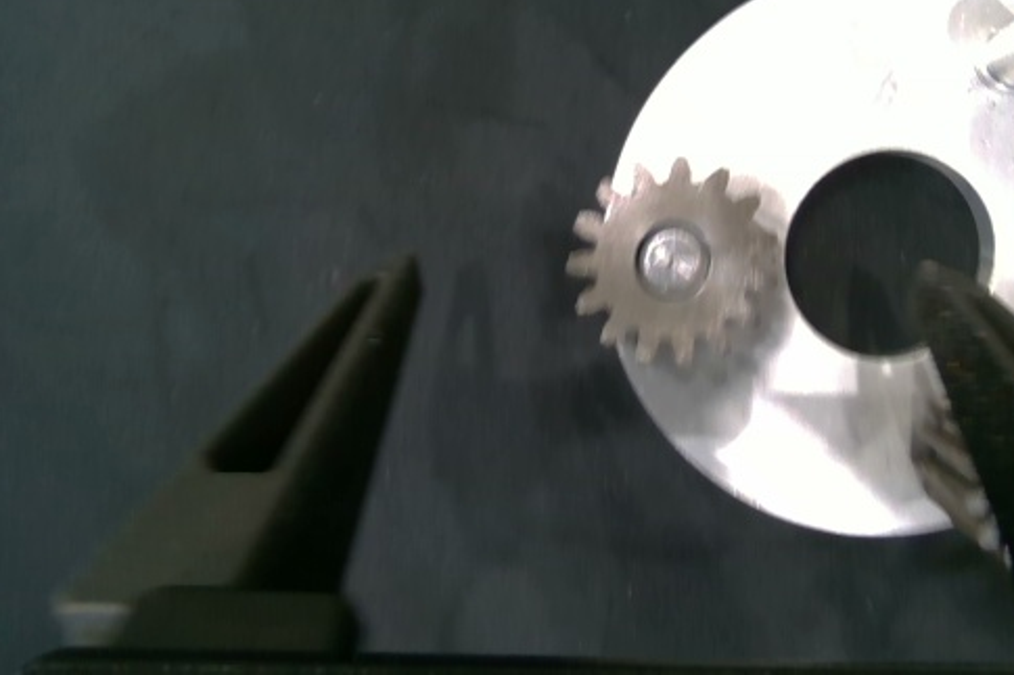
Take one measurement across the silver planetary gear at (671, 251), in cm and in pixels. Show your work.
Real size ≈ 3.8 cm
Edges: (634, 342), (699, 185)
Size in the image = √((699 - 634)² + (342 - 185)²) = 170 px
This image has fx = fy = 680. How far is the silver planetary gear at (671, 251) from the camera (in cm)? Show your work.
Distance from the camera = focal length · real size / size in the image = 680 · 3.8 / 170 = 15.2 cm
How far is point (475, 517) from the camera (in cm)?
17.6
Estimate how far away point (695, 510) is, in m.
0.175
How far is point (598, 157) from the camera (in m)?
0.166
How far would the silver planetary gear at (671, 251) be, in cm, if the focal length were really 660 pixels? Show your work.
Distance from the camera = focal length · real size / size in the image = 660 · 3.8 / 170 = 14.8 cm
